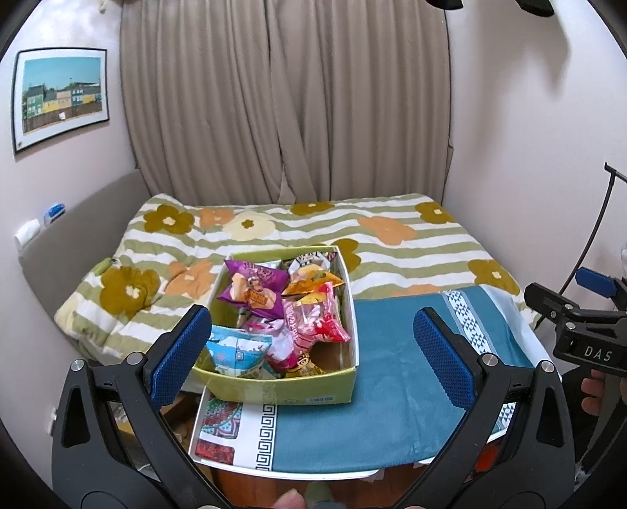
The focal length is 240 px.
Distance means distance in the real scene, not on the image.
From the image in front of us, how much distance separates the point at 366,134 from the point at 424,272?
1054 mm

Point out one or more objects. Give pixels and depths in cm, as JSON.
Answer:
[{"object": "pink packet", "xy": [318, 325], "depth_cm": 39.5}, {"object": "green cardboard box", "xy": [298, 392], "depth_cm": 33.9}, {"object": "teal cloth", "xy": [392, 372], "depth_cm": 42.2}, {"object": "orange packet", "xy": [314, 283], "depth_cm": 48.4}, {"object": "light blue packet", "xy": [237, 351], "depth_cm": 34.1}, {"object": "purple packet", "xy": [257, 287], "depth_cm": 46.8}]

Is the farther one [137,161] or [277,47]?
[137,161]

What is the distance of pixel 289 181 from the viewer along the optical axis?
166.6 cm

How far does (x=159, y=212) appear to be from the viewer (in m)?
1.277

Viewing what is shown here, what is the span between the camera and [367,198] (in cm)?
165.6

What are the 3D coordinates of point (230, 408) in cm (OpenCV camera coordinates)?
(-16.0, 31.5, 36.4)

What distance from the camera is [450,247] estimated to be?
3.700 ft

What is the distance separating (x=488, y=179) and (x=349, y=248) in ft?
3.153

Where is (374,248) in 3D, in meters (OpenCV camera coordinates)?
(0.284, 0.019, 1.116)

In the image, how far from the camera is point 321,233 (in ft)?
4.170

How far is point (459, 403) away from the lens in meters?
0.068

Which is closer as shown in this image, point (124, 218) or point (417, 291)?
point (417, 291)

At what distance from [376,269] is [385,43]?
4.758 ft

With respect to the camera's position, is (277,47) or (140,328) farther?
(277,47)

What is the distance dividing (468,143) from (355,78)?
860 millimetres

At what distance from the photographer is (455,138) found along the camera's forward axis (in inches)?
55.85

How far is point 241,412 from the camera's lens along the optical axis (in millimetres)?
360
